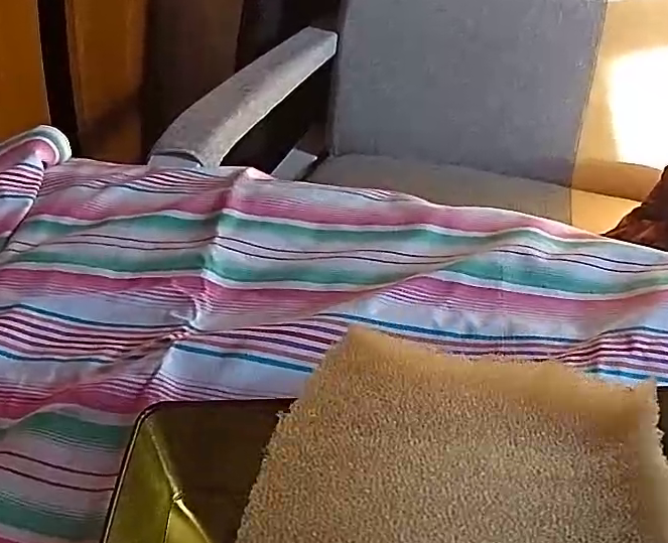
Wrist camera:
Checking: how far is the spot at (x=219, y=427) from my camera right now?
208 millimeters
How far is the spot at (x=482, y=174) away from the spot at (x=208, y=383)?
677 millimeters
Okay, how far behind the spot at (x=179, y=225) does the spot at (x=666, y=180) sit?
180 millimeters
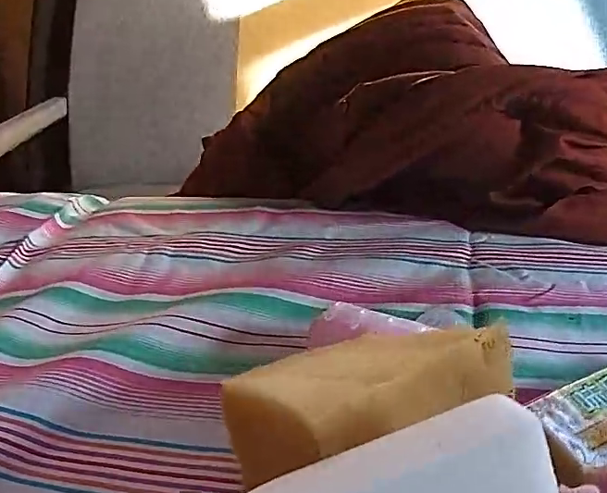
Checking: how far is the spot at (x=492, y=299) from my camera right now?
295 millimeters
How far is the spot at (x=24, y=417) away from the spot at (x=135, y=179)?
845 millimeters
Okay, how far behind the spot at (x=511, y=414) does the spot at (x=428, y=273) sit?
234 millimeters
